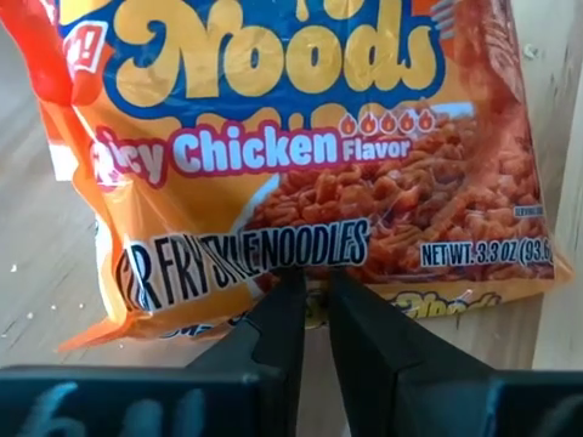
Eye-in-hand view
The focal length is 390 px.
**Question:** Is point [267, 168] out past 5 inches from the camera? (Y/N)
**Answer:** N

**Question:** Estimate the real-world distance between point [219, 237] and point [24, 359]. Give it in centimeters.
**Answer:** Roughly 5.1 centimeters

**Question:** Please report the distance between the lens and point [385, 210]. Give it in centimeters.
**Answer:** Roughly 9.7 centimeters

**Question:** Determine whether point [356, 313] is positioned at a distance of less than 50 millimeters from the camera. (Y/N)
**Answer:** N

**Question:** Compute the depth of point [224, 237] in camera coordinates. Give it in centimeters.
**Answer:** Roughly 9.1 centimeters

